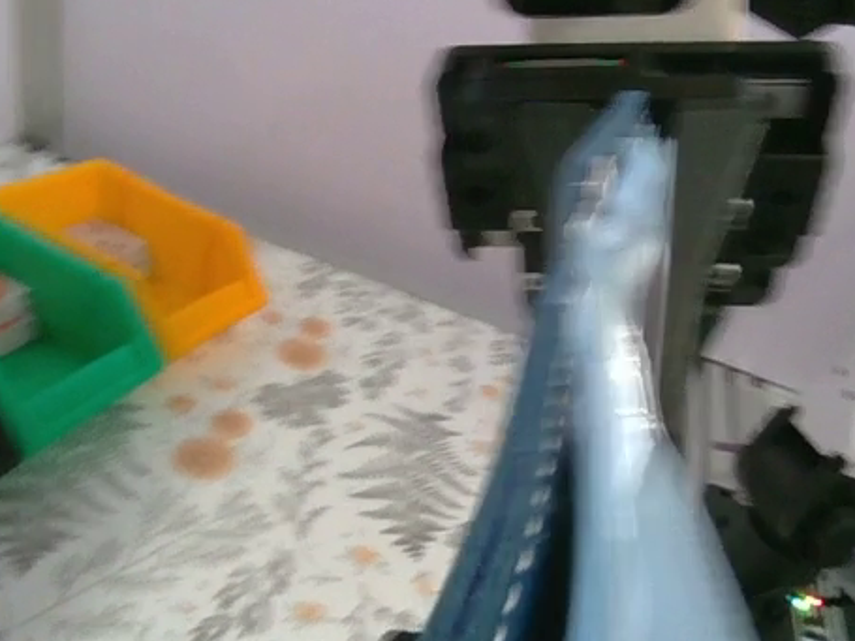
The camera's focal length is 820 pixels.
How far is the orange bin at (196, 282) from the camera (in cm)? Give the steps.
Real span ≈ 18.7 cm
Edge pixels: (59, 172), (238, 321)
Span in the image = √((238 - 59)² + (321 - 172)²) = 233 px
Distance = focal length · real span / span in the image = 820 · 18.7 / 233 = 65.8 cm
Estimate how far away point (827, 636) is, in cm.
58.9
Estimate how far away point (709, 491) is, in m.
0.681
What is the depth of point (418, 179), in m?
0.813
